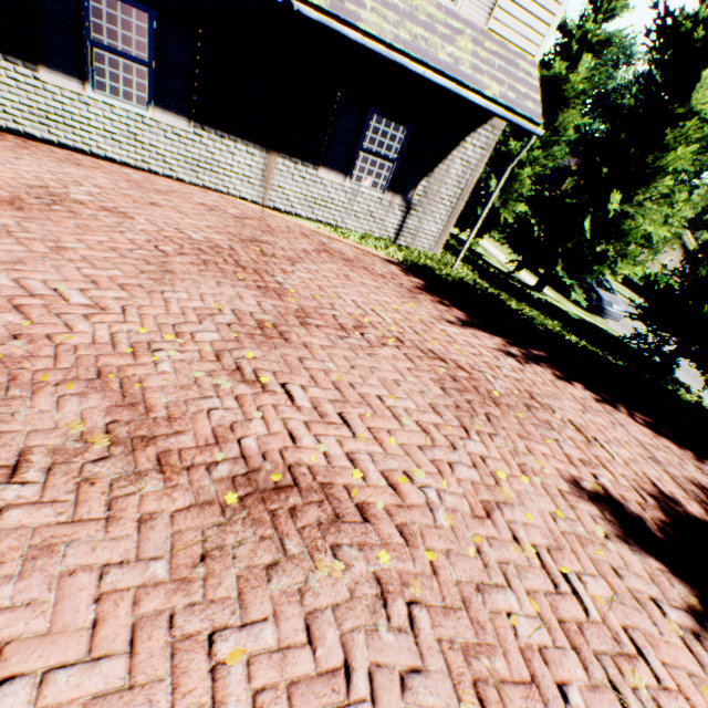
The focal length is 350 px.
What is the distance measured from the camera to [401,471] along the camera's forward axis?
121 inches

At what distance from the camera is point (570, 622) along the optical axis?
8.35 ft

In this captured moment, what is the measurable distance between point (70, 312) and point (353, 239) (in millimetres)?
6147

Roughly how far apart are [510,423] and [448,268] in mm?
5552

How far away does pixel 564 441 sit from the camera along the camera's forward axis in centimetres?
438

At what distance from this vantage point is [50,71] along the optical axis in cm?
611

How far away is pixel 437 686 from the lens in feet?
6.43

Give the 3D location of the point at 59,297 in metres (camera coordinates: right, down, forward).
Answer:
(-3.00, -0.58, 3.60)

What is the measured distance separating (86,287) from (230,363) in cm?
190

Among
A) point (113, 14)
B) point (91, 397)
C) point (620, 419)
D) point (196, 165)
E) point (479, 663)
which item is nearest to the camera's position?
point (479, 663)

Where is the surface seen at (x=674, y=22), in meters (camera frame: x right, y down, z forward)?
(8.83, -9.13, 9.76)

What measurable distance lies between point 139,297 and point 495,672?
4.57 meters

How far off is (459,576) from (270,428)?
1817 millimetres

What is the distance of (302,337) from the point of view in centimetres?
433

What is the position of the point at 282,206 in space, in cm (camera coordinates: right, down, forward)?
(-166, -345, 826)

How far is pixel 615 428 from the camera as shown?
5.14 meters

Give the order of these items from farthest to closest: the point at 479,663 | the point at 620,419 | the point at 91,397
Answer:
the point at 620,419, the point at 91,397, the point at 479,663

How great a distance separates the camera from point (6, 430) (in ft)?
7.80

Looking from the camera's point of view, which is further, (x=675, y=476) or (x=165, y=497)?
(x=675, y=476)

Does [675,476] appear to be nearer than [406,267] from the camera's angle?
Yes

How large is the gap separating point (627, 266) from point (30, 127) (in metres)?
15.9

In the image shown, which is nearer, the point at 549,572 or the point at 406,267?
the point at 549,572

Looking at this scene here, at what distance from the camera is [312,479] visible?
2.75 m
